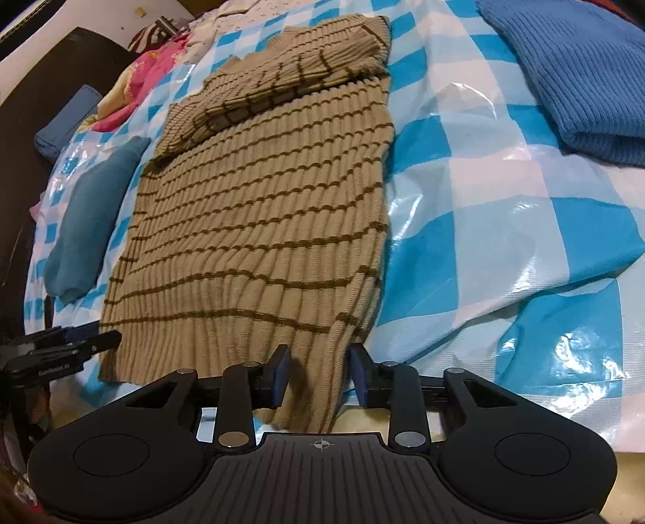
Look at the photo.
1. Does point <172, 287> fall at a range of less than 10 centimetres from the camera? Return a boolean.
False
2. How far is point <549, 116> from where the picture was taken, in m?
Maybe 0.151 metres.
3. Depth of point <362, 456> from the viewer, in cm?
Close to 5.3 centimetres.
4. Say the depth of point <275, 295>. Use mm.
192 millimetres or so.
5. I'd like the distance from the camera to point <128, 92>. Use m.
That's 0.724 metres.
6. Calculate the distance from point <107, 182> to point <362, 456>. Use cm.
About 57.0 centimetres.
